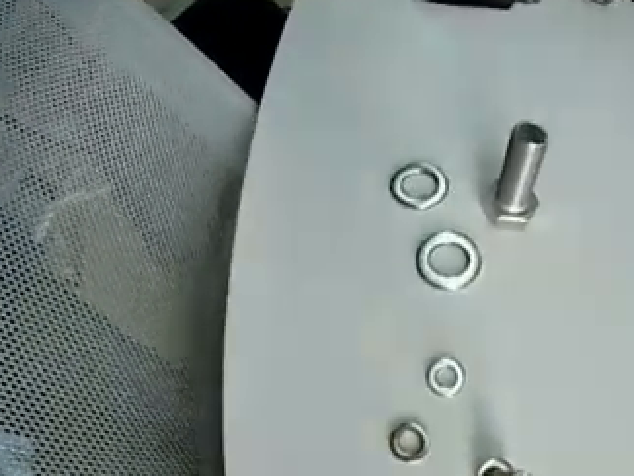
[request] nearer the camera? the spot at pixel (112, 361) or the spot at pixel (533, 383)
[reply] spot at pixel (533, 383)
[request] nearer the camera? the short threaded stud at (519, 170) or the spot at pixel (396, 184)
[reply] short threaded stud at (519, 170)
[request] nearer the camera? the spot at pixel (574, 277) or the spot at pixel (172, 387)
[reply] spot at pixel (574, 277)
[request] What distance is the spot at pixel (84, 334) from the camera at, in inches? Just the number.
[reply] 7.9
[request] Tell me how far into the scene the spot at pixel (502, 410) sits, measured from the camera. [inches] Just the number.
[reply] 6.8
